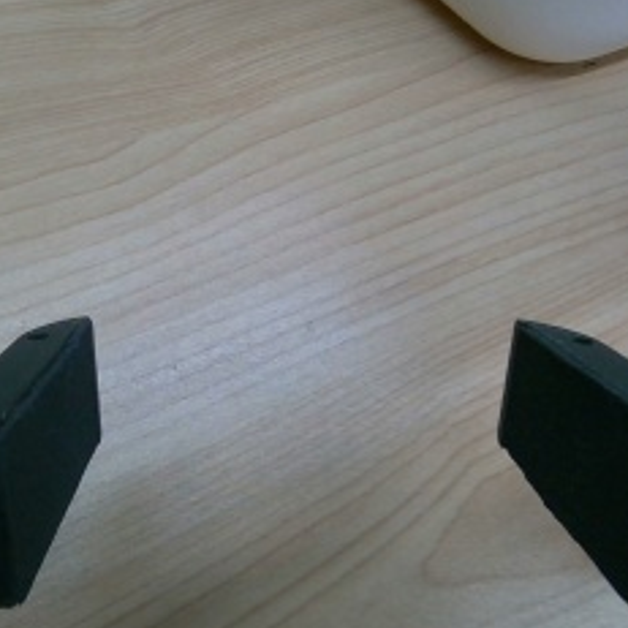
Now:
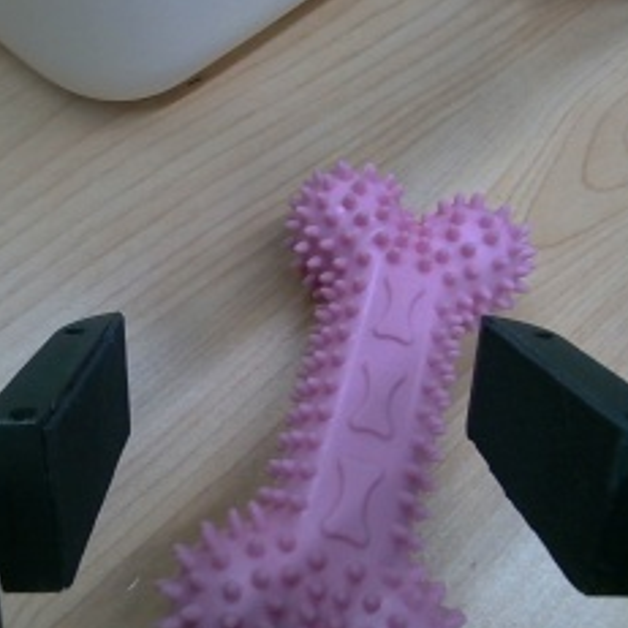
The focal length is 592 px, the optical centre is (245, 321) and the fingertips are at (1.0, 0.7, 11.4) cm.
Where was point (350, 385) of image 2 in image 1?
out of view
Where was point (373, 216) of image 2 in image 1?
out of view
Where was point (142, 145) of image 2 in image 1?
[544, 103]
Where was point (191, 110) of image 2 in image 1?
[588, 86]
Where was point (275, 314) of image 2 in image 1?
out of view
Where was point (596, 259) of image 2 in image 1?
out of view
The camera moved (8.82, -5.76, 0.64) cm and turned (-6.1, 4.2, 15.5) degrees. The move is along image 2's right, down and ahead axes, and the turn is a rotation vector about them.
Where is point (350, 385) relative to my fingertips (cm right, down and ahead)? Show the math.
Same point in image 1: out of view, so can't triangulate
Depth ≈ 11.9 cm
Right of the camera = (x − centre x) × depth / focal length = (350 − 245) × 11.9 / 592 = 2.1 cm
Down from the camera = (y − centre y) × depth / focal length = (385 − 321) × 11.9 / 592 = 1.3 cm
Offset = (right, down, depth) − fingertips = (2.1, 1.3, 11.9) − (1.0, 0.7, 11.4) = (1.1, 0.6, 0.5) cm
Would closing now pinch that exact spot? yes
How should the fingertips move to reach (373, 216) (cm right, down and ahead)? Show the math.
Same point in image 1: out of view, so can't triangulate
Depth ≈ 13.3 cm
Right of the camera = (x − centre x) × depth / focal length = (373 − 245) × 13.3 / 592 = 2.9 cm
Down from the camera = (y − centre y) × depth / focal length = (216 − 321) × 13.3 / 592 = -2.4 cm
Offset = (right, down, depth) − fingertips = (2.9, -2.4, 13.3) − (1.0, 0.7, 11.4) = (1.9, -3.1, 1.9) cm
Would closing now pinch that exact spot? no
